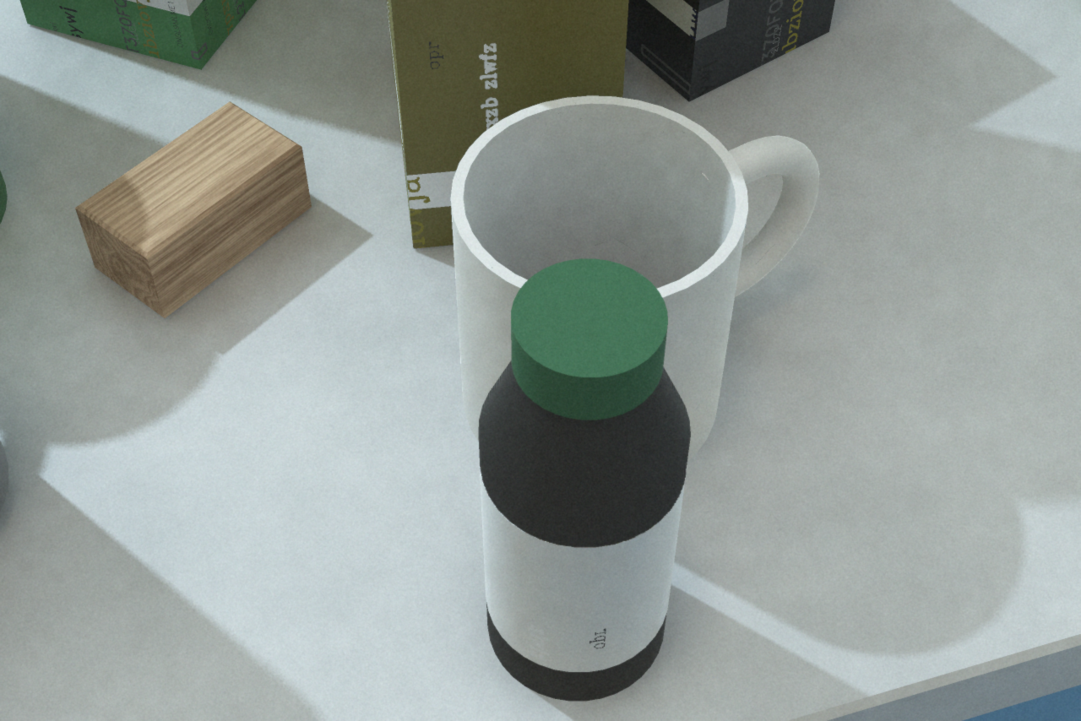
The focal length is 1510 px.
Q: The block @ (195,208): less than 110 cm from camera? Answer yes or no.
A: Yes
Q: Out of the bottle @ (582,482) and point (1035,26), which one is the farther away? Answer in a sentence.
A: In this photo, of the bottle @ (582,482) and point (1035,26), the more distant one is point (1035,26).
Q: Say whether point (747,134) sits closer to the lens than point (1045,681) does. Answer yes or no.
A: No
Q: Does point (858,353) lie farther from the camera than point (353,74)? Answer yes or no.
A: No
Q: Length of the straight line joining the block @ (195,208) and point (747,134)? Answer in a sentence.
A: In the real scene, the block @ (195,208) and point (747,134) are separated by 17.9 cm, point to point.
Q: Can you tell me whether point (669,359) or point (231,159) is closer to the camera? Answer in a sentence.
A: Between point (669,359) and point (231,159), the lens is nearest to point (669,359).
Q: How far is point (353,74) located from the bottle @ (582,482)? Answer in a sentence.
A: The distance separating point (353,74) and the bottle @ (582,482) is roughly 25.4 cm.
